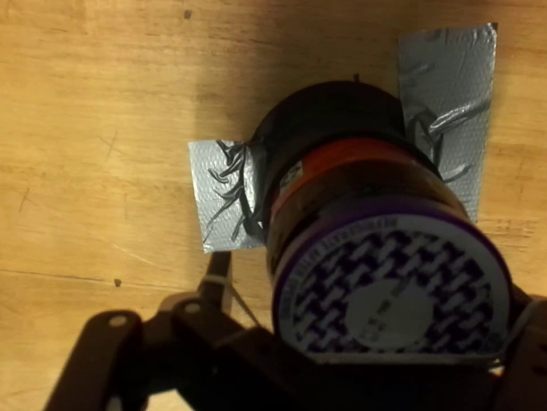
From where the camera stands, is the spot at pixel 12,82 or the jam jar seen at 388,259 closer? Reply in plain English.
The jam jar seen at 388,259.

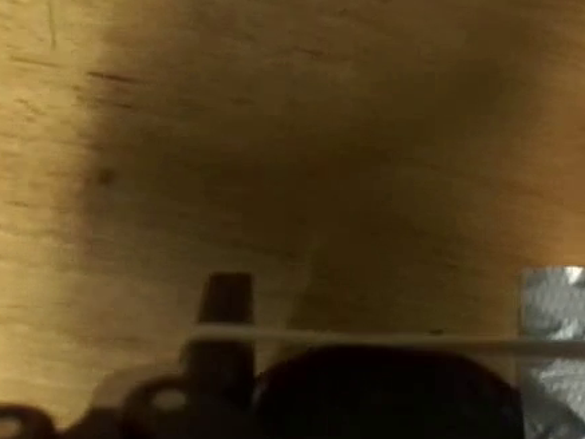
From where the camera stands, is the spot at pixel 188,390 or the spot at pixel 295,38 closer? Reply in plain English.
The spot at pixel 188,390.

